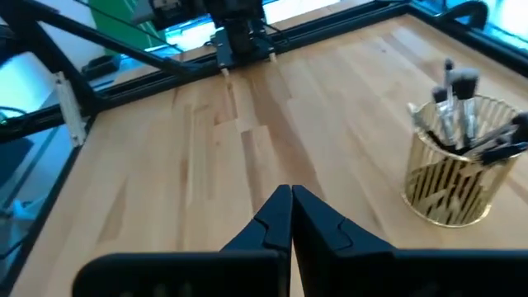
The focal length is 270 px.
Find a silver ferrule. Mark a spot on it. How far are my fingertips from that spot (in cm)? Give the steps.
Where the fingertips would meet: at (295, 193), depth: about 10.9 cm
Silver ferrule: at (446, 115), depth: about 22.4 cm
Ahead = object depth - fingertip depth = 22.4 - 10.9 = 11.5 cm
Right of the fingertips: about 13.9 cm
Down from the fingertips: about -4.6 cm
Total distance = sqrt(ahead^2 + right^2 + down^2) = sqrt(11.5^2 + 13.9^2 + (-4.6)^2) = 18.6 cm
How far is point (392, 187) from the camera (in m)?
0.302
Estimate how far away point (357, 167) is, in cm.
33.3
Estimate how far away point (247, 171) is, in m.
0.372
